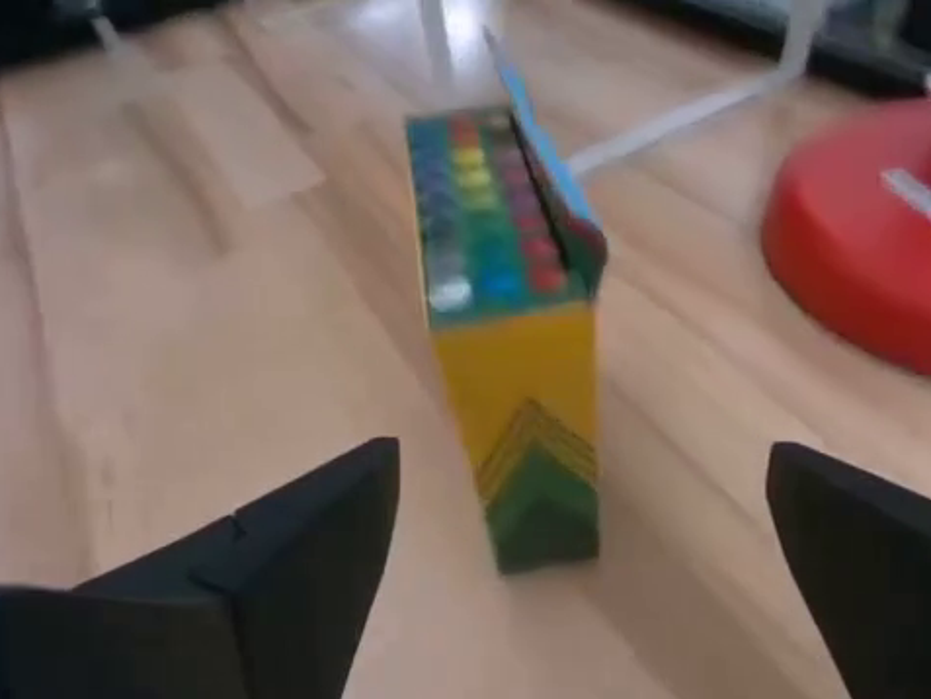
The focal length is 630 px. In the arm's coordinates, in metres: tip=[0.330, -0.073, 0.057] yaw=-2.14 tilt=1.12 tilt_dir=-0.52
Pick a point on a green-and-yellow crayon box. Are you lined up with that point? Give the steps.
Green-and-yellow crayon box: at (510, 311)
Where the gripper would land if lowered vertically: (605, 622)
Offset right in the image ≈ -0.012 m
Offset up in the image ≈ 0.014 m
Image right, in the arm's axes = (cos(yaw), sin(yaw)) = (cos(-2.14), sin(-2.14)) = (-0.539, -0.842)
Image up, in the arm's axes = (-sin(yaw), cos(yaw)) = (0.842, -0.539)
Move = offset right · image right + offset up · image up = -0.012 · (-0.539, -0.842) + 0.014 · (0.842, -0.539) = (0.018, 0.003) m
New position = tip + move = (0.330, -0.073) + (0.018, 0.003) = (0.348, -0.070) m
Length of the move = √(0.018² + 0.003²) = 0.018 m
Lined up (within 0.02 m)? 0.018 < 0.02, so yes
